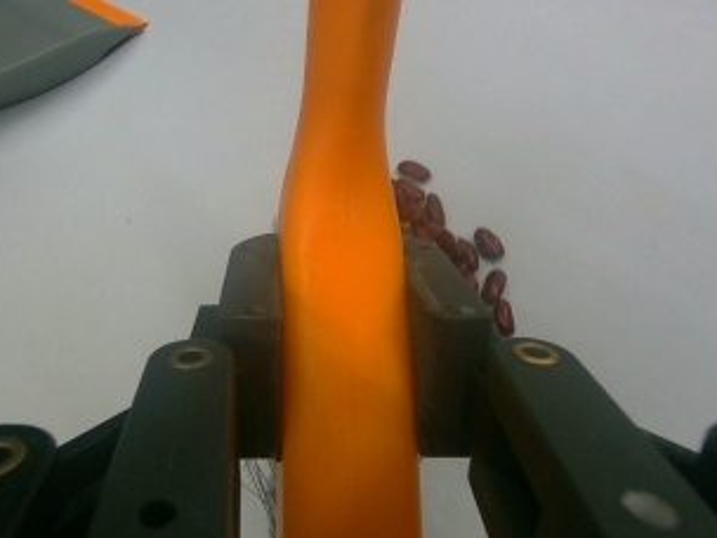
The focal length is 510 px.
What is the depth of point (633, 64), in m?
0.250
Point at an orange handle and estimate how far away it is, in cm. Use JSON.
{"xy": [347, 437], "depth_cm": 7.5}
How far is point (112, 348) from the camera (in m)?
0.224
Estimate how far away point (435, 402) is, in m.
0.076
